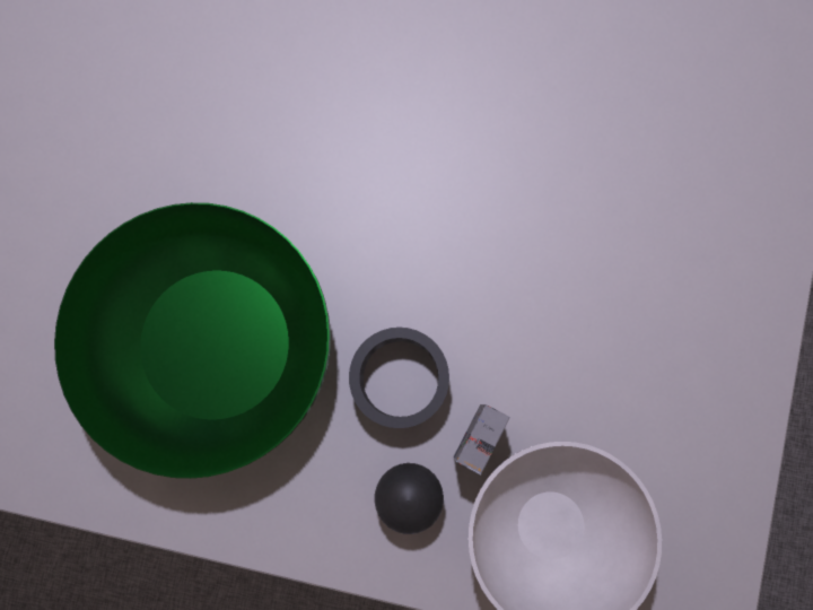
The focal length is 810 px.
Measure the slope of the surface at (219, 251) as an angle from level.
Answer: 38°
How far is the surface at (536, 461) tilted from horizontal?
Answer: 58°
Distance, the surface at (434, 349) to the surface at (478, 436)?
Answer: 4 in
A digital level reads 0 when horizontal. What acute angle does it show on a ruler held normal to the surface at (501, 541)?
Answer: 44°
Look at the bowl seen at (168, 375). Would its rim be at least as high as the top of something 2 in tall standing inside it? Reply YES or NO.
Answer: YES
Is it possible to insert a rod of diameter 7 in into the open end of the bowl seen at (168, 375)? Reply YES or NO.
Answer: YES
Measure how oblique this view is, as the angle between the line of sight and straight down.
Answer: 7°
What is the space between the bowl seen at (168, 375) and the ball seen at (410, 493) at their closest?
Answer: 4 in
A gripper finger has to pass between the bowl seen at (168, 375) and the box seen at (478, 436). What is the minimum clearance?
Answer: 6 in
